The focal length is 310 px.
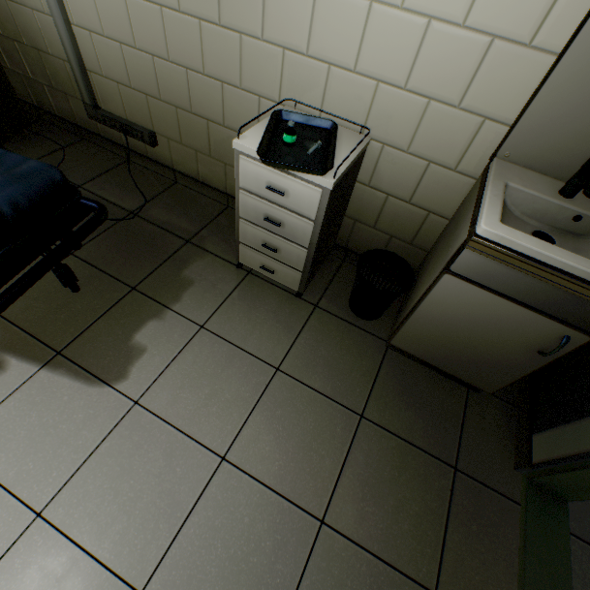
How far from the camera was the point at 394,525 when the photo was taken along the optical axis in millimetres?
1335

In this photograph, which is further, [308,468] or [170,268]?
[170,268]

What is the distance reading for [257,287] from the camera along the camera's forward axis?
201 centimetres

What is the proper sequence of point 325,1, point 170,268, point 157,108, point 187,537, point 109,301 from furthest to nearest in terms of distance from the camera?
point 157,108, point 170,268, point 109,301, point 325,1, point 187,537

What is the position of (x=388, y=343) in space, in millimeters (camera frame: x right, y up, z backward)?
(552, -289, -1842)

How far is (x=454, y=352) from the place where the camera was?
157 cm

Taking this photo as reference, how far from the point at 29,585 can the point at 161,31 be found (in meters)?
2.60

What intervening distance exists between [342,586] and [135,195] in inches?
104

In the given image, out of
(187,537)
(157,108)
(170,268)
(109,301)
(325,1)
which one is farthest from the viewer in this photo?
(157,108)

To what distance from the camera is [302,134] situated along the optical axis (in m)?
1.51

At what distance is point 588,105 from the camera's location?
1.17 metres

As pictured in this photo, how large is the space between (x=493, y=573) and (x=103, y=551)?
1566mm

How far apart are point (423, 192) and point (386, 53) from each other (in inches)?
26.1

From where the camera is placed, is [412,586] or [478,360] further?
[478,360]

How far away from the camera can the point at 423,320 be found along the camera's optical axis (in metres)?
1.52

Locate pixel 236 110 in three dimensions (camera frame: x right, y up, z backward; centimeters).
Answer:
(-35, 111, -187)

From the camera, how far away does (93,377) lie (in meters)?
1.53

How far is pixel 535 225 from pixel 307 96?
4.09ft

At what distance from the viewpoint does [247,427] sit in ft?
4.89

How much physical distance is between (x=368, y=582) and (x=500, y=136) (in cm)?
193

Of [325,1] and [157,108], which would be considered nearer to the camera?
[325,1]

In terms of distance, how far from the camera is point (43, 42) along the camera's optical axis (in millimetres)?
2211

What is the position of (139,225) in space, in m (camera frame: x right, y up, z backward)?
(-1.10, 0.49, -2.19)
